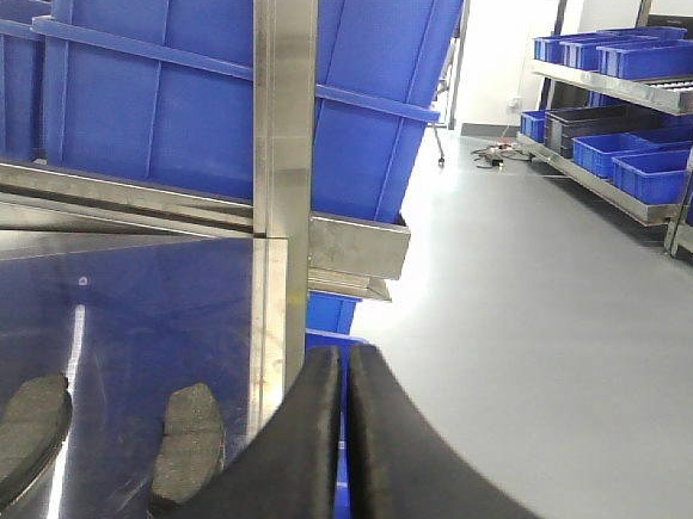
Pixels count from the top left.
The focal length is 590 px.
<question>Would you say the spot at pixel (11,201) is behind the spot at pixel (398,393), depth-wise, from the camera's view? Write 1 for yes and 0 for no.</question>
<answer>1</answer>
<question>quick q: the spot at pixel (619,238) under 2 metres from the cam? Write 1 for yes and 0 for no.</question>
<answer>0</answer>
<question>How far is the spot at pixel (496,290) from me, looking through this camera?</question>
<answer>about 2.45 metres</answer>
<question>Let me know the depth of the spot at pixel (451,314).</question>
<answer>about 2.25 metres</answer>
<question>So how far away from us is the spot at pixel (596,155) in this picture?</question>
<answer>about 3.31 metres</answer>
